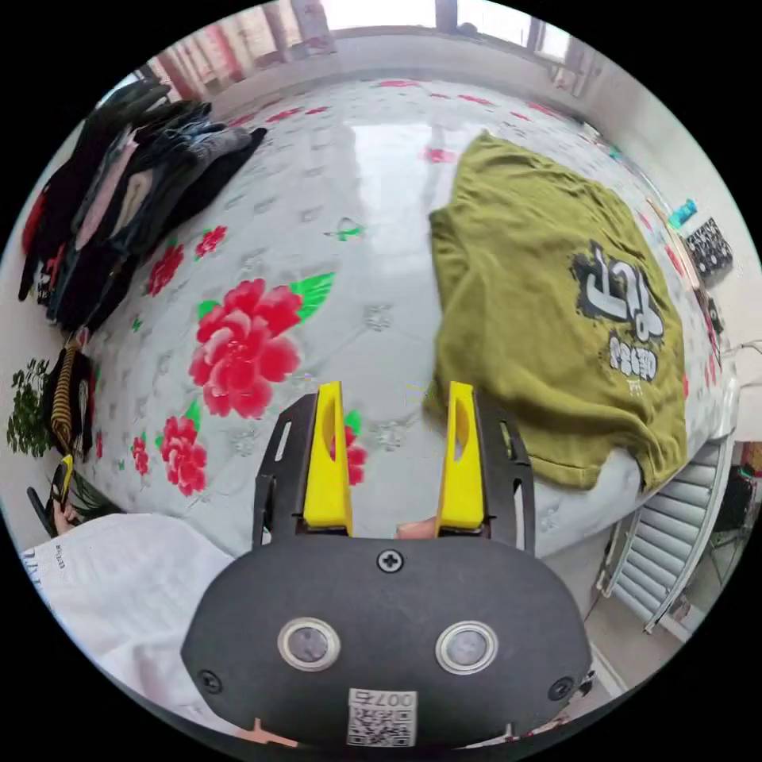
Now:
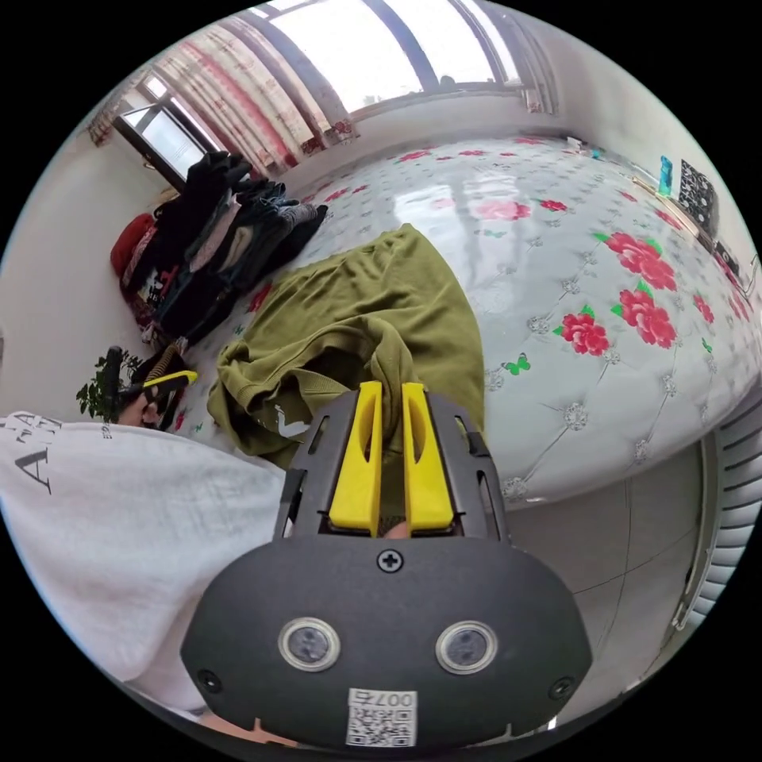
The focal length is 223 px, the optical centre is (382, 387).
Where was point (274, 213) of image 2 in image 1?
[183, 147]
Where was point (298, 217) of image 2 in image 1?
[218, 148]
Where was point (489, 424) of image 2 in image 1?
hidden
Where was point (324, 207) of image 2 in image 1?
[262, 131]
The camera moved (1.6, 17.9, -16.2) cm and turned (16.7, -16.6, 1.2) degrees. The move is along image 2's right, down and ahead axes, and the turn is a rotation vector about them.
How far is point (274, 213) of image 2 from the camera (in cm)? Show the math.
Match in image 1: (183, 147)
Lens distortion: too large to triangulate
Estimated depth ≈ 57.2 cm
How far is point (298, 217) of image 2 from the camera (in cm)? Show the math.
Match in image 1: (218, 148)
Lens distortion: too large to triangulate
Estimated depth ≈ 65.0 cm
